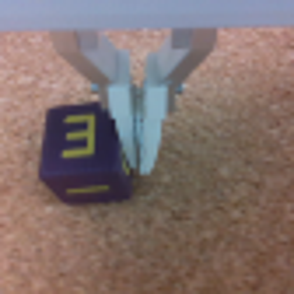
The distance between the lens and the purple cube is 23.1 centimetres.
